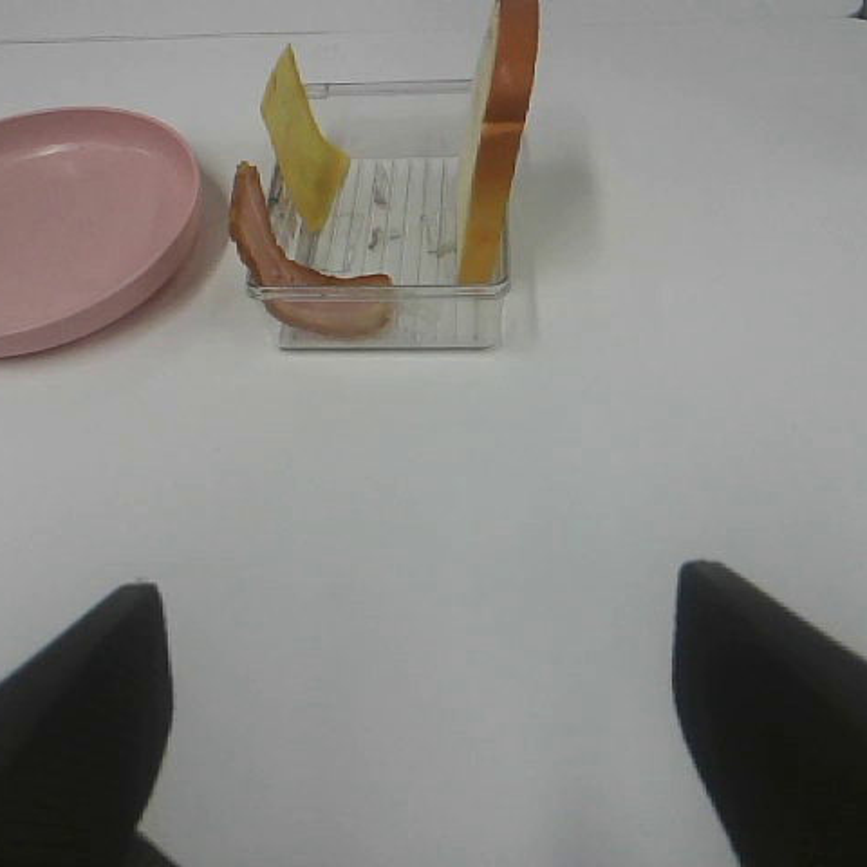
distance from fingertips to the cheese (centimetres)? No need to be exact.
45 cm
